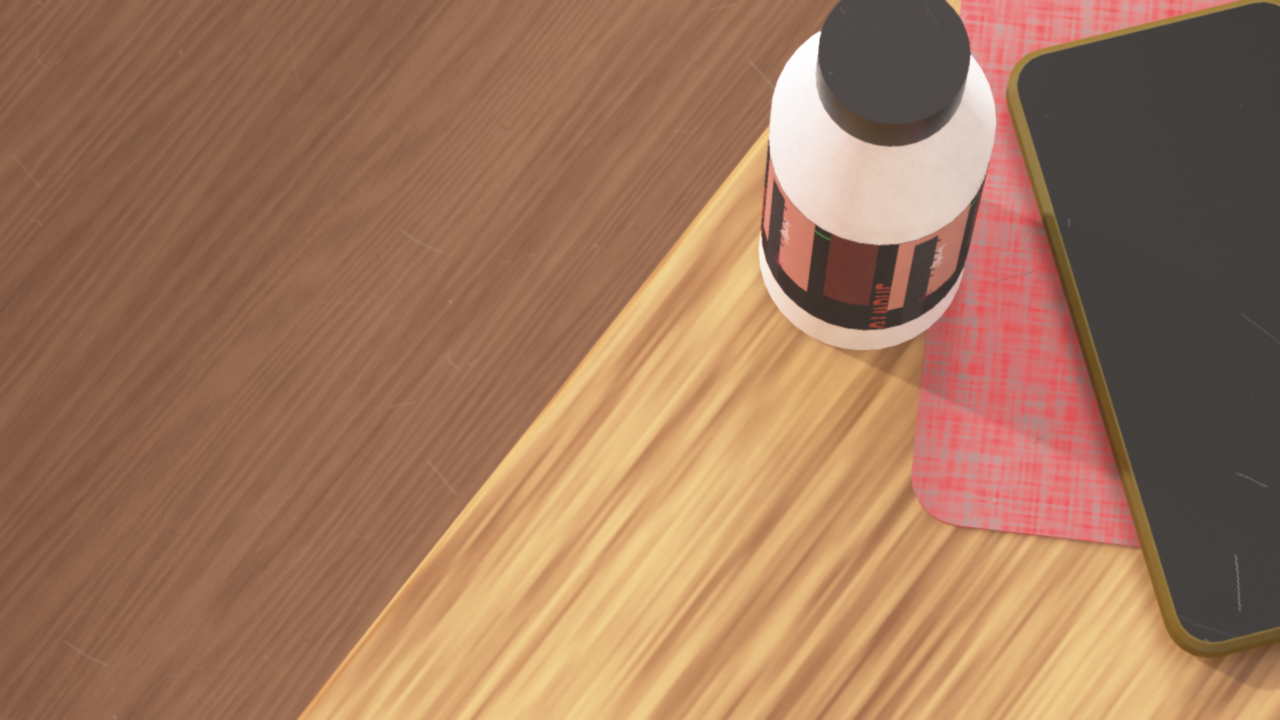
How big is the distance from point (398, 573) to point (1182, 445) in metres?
0.721

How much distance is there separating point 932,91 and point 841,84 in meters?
0.018

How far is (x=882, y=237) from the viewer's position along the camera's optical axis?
0.873 meters

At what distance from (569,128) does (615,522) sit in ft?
2.450

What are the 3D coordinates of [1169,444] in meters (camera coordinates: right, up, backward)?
(0.116, -0.018, -0.933)

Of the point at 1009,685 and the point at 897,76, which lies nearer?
the point at 897,76

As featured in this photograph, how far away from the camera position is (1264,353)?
3.082 feet

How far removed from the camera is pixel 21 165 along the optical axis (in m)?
1.668

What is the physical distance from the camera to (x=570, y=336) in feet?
5.407

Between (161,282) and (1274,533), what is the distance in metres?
0.798

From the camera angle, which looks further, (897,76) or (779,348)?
(779,348)

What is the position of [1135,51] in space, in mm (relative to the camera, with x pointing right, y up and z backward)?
(111, 69, -960)

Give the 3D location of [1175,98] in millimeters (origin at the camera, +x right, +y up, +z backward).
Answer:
(120, 59, -957)

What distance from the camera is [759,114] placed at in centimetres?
167.5

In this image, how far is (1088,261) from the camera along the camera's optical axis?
946 mm

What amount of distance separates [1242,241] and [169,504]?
0.754 metres

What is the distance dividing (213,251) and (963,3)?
0.727 m

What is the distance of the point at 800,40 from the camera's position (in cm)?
168.4

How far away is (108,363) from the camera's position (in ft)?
5.396

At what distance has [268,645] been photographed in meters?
1.612

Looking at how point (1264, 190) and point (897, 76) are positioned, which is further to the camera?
point (1264, 190)
